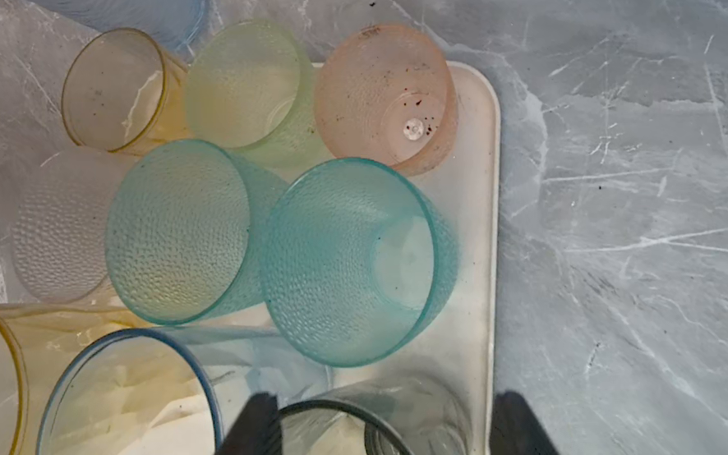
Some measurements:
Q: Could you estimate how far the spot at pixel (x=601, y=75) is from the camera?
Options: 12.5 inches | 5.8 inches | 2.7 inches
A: 12.5 inches
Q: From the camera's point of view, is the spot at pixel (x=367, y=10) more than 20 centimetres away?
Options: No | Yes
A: Yes
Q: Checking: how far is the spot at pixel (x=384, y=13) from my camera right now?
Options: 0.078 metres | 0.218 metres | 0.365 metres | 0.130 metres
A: 0.365 metres
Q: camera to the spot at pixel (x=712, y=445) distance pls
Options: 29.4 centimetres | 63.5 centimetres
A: 29.4 centimetres
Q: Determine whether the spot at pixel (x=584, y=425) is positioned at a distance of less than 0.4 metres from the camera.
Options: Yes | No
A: Yes
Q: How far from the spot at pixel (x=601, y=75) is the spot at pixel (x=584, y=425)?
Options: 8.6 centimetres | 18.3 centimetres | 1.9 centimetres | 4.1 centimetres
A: 18.3 centimetres
